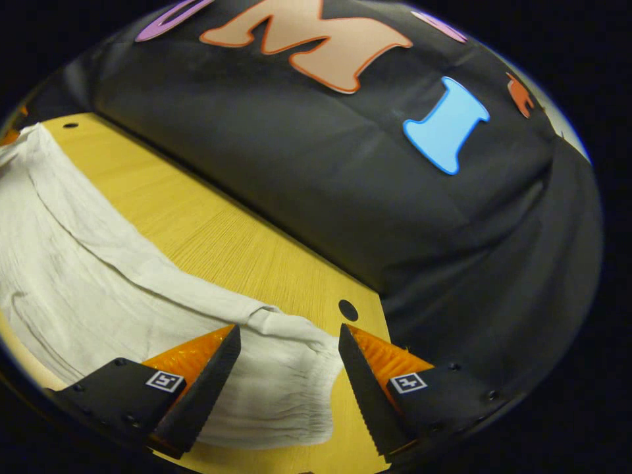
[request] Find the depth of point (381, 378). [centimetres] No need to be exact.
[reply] 7 centimetres, roughly.
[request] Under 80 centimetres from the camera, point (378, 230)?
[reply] Yes.
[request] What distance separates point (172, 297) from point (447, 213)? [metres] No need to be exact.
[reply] Roughly 0.59 metres.
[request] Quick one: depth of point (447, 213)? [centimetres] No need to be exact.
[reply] I'd estimate 47 centimetres.
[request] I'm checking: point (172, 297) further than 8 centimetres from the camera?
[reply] Yes.
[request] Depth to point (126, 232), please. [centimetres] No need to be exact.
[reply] Roughly 18 centimetres.
